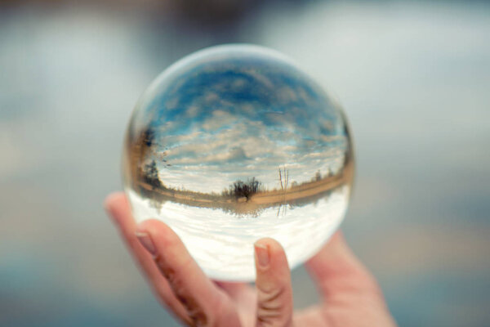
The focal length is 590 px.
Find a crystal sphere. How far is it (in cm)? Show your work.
Position in the image: (238, 158)
Edges: (142, 97), (340, 221)
Size in the image = sqrt((340 - 142)^2 + (221 - 97)^2) = 234 px
Real size ≈ 7.9 cm
Distance = focal length * real size / size in the image = 590 * 7.9 / 234 = 19.9 cm
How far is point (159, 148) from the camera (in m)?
0.197
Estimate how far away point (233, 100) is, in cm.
19.6
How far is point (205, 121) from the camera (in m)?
0.194
